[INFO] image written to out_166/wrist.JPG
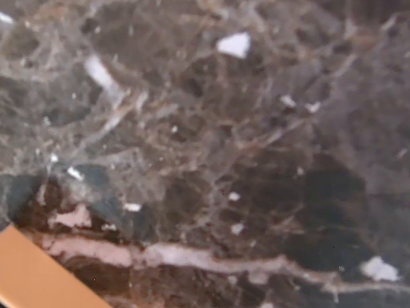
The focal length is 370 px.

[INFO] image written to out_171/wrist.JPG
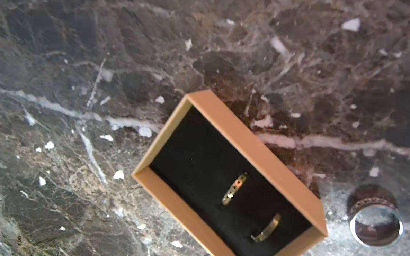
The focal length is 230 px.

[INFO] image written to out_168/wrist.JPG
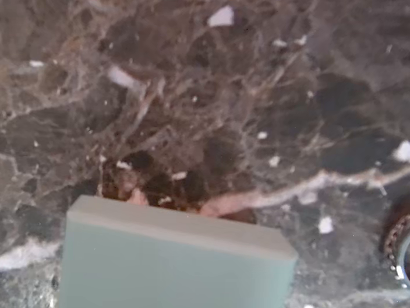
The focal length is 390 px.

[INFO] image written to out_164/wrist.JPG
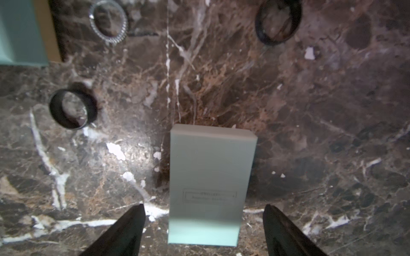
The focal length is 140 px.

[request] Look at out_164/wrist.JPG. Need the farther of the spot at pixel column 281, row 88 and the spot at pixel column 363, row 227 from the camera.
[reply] The farther one is the spot at pixel column 363, row 227.
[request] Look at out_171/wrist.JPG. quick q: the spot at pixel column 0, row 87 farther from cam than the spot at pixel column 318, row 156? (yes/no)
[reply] Yes
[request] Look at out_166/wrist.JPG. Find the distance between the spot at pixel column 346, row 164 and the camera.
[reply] 93mm, roughly.
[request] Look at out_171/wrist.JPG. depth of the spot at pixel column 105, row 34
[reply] 134mm from the camera.
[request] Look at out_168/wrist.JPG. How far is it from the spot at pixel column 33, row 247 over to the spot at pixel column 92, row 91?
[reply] Straight line: 47mm.
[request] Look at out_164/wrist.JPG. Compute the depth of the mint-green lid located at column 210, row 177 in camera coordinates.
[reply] The mint-green lid located at column 210, row 177 sits about 90mm away.
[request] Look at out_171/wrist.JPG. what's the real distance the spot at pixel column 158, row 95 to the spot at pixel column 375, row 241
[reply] I'd say 129mm.
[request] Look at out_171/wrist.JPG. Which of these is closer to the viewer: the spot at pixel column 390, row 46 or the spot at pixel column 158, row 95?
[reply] The spot at pixel column 390, row 46 is closest.
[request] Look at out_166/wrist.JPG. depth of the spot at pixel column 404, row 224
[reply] I'd say 97mm.
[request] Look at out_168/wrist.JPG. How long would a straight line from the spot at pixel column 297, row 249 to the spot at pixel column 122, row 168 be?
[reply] Straight line: 54mm.
